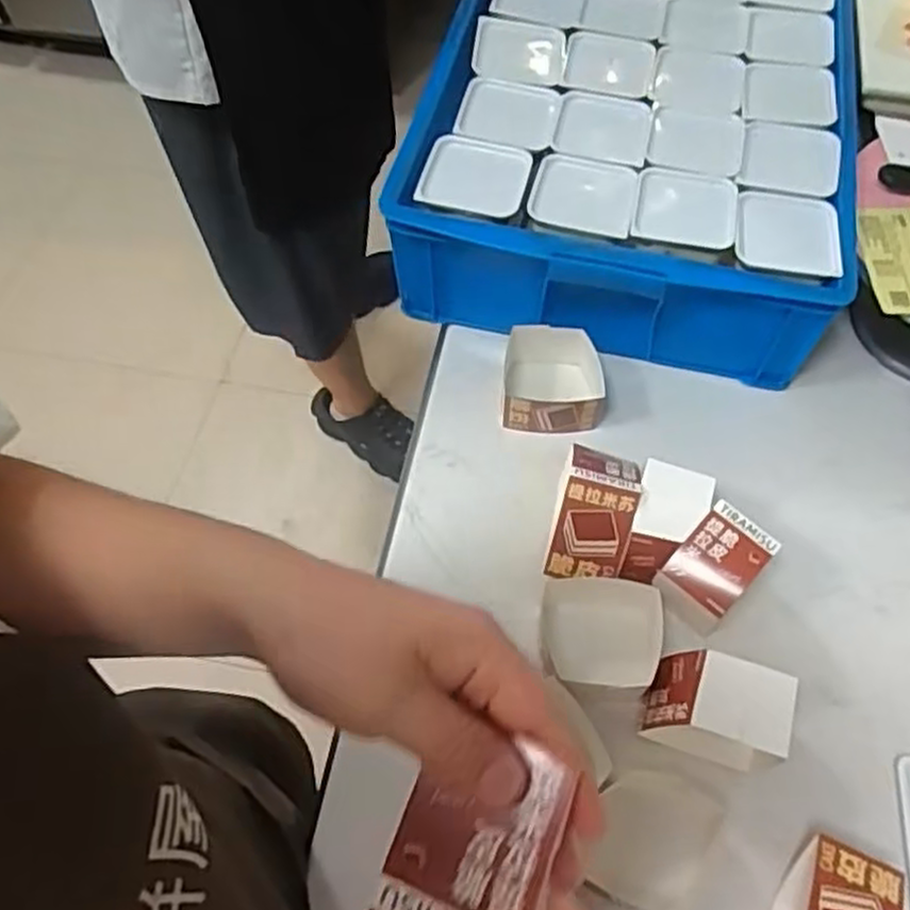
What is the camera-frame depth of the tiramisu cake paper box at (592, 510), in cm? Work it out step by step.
Edge pixels: (607, 453), (578, 578)
True span across the line of sight: about 10.9 cm
Span in the image = sqrt((607 - 578)^2 + (578 - 453)^2) = 128 px
Focal length: about 790 px
Depth = focal length * true span / span in the image = 790 * 10.9 / 128 = 67.3 cm
